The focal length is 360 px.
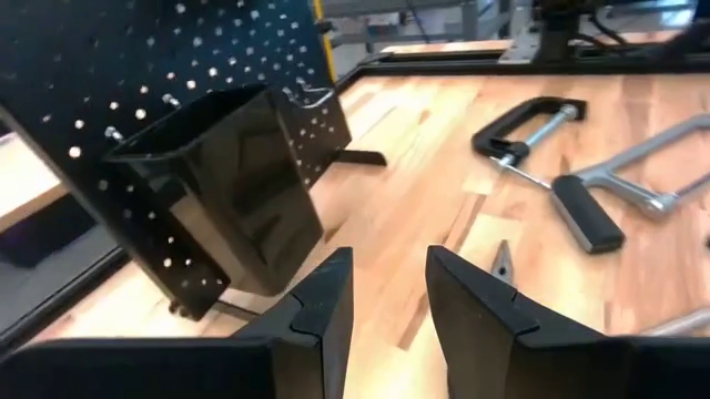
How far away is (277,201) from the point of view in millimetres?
266

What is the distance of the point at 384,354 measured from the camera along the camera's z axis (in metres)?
0.27

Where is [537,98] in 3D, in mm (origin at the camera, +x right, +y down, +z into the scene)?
(254, -149, 506)

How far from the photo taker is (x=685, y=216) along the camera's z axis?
0.32 metres

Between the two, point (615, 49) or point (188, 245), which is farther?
point (615, 49)

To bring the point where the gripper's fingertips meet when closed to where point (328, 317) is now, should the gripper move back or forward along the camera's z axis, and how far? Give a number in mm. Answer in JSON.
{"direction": "back", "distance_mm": 42}

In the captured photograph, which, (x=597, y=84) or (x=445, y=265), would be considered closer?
(x=445, y=265)

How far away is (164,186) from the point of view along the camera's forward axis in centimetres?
22.5

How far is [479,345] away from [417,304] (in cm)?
23.9

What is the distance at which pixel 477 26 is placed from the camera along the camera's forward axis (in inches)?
81.79

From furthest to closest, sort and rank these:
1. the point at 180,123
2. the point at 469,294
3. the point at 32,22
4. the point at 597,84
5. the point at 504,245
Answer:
the point at 597,84 > the point at 504,245 > the point at 180,123 > the point at 32,22 > the point at 469,294

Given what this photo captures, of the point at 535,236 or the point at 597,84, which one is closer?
the point at 535,236

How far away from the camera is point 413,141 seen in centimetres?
51.6

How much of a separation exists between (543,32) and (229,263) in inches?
22.48

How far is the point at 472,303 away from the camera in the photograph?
0.240 ft

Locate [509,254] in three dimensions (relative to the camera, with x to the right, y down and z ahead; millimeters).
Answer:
(137, 46, 322)

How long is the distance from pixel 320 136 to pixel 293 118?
5.6 cm

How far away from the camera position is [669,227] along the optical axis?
0.31 metres

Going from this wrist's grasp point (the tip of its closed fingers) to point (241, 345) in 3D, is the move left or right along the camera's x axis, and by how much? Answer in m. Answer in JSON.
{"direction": "left", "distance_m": 0.021}

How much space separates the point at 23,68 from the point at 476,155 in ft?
1.39

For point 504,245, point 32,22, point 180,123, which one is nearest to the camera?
point 32,22

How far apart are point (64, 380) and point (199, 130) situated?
0.26 meters

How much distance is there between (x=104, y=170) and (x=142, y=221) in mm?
43

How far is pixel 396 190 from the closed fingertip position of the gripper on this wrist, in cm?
32.7

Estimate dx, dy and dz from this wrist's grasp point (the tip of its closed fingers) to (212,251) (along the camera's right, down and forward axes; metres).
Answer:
(-0.119, 0.017, 0.160)

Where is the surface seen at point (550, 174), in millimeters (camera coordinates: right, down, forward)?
(215, -32, 398)

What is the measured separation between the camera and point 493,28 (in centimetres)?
226.7
